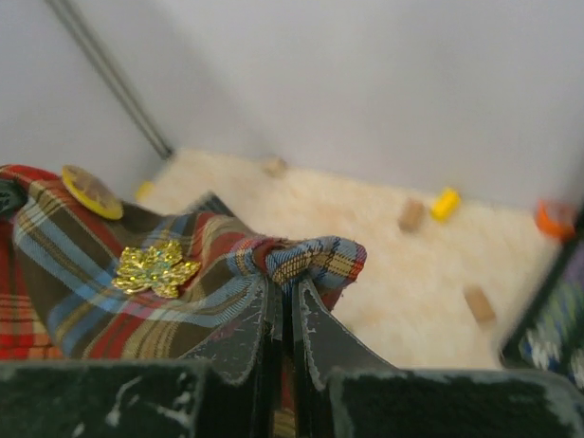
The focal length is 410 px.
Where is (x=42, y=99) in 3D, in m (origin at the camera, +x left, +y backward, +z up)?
(0.450, -0.740, 0.215)

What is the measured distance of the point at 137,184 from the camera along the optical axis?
38.50 inches

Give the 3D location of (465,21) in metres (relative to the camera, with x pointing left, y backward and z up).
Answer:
(-0.200, -0.467, 0.227)

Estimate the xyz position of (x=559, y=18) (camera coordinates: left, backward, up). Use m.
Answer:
(-0.279, -0.421, 0.209)

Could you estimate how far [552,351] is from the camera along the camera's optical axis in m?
0.468

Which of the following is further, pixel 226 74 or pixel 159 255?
pixel 226 74

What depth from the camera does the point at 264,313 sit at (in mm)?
101

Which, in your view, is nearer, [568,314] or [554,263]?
[568,314]

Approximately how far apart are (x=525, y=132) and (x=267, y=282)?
542 millimetres

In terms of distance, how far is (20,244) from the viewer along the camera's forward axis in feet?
0.692

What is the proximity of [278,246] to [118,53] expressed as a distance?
2.638ft

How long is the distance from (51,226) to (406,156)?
22.41 inches

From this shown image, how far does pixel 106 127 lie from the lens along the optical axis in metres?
0.870

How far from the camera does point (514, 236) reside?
62.7 cm

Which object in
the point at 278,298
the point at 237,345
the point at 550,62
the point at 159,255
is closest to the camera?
the point at 237,345

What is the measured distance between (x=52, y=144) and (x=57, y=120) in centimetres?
4.5

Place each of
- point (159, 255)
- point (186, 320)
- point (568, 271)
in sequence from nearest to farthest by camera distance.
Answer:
point (186, 320), point (159, 255), point (568, 271)

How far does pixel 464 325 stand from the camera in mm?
569

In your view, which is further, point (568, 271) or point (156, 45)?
point (156, 45)

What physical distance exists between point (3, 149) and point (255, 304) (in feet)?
2.564

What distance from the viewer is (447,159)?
0.642 meters

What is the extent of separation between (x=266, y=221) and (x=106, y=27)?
45.9cm

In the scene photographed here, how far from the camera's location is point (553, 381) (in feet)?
0.108
